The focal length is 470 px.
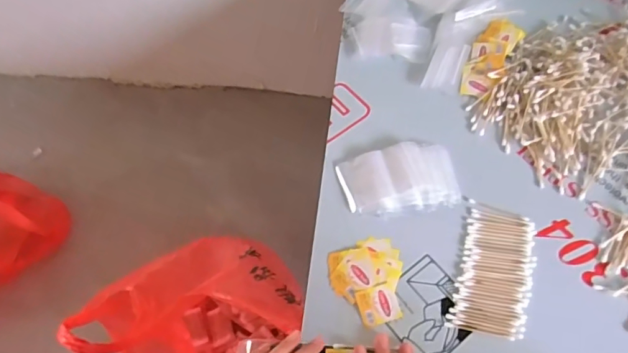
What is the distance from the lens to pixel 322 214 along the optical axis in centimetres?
56.7

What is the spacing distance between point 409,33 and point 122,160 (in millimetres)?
818

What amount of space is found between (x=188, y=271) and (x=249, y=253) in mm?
101

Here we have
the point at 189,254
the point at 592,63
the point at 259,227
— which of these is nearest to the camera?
the point at 592,63

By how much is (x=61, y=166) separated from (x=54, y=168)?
0.016 meters

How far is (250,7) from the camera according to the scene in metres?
1.143

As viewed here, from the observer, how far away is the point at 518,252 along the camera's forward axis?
52.9 centimetres

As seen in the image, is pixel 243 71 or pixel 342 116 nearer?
pixel 342 116

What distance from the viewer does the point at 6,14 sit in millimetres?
1371

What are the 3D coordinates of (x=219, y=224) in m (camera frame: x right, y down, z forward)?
(-0.219, 0.110, 1.077)

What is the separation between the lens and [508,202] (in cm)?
56.1

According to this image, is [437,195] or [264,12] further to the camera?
[264,12]

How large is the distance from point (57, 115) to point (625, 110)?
4.201ft

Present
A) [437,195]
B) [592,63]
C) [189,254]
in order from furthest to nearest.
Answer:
[189,254] > [592,63] > [437,195]

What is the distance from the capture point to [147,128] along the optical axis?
1.218 metres

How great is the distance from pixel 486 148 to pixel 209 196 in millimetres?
691

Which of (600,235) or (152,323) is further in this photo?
(152,323)

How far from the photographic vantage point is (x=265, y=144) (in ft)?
3.797

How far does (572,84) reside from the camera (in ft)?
2.010

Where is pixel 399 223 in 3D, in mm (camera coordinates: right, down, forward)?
(101, 56, 554)

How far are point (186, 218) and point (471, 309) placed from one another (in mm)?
740

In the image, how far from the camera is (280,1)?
1.119m

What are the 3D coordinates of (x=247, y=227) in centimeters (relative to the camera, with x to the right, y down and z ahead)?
(-15.2, 11.8, 107.6)
